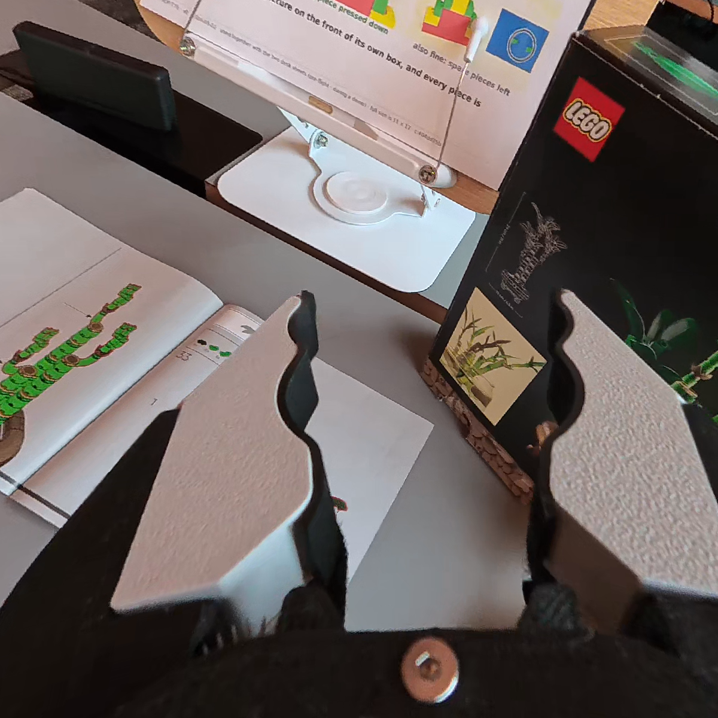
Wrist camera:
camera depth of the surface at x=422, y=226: 48.0 cm.
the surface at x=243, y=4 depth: 32.5 cm.
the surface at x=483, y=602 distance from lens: 30.7 cm.
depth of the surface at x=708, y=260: 16.8 cm.
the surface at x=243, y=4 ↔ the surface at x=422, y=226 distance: 23.3 cm.
